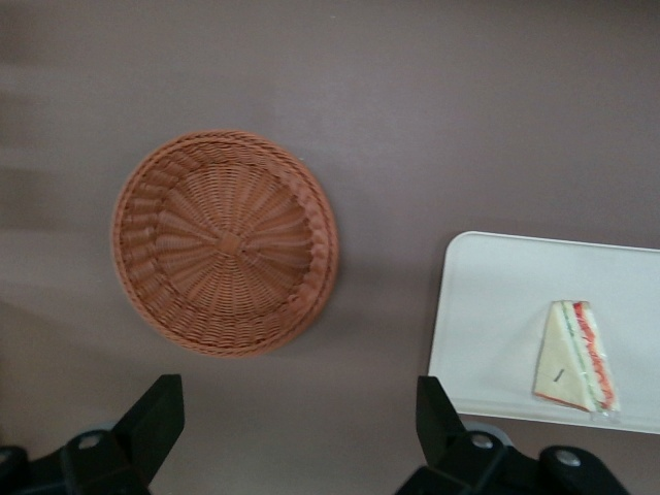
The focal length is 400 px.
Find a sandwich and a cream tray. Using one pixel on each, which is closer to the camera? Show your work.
Sandwich: at (579, 356), depth ≈ 50.3 cm
Cream tray: at (495, 309), depth ≈ 55.7 cm
Compare the depths: 50.3 < 55.7
Closer: sandwich
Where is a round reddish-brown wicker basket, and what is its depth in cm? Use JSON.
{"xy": [225, 242], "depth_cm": 54.5}
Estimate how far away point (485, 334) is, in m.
0.56
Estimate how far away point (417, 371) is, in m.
0.58
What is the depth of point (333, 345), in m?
0.58
